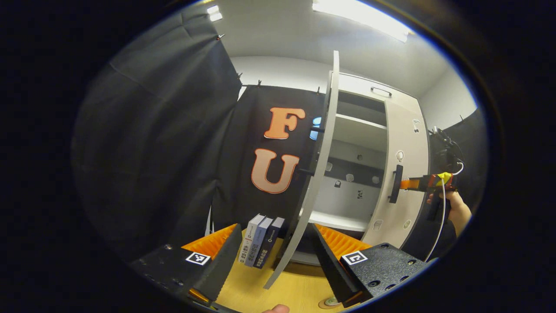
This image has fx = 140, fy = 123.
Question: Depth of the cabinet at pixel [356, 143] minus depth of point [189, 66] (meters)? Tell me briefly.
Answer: Approximately 0.272 m.

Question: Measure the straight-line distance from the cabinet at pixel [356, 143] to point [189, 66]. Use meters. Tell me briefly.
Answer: About 0.972 m.

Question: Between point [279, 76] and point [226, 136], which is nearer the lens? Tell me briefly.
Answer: point [226, 136]

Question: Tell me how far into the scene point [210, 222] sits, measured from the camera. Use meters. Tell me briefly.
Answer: About 0.807 m from the camera.

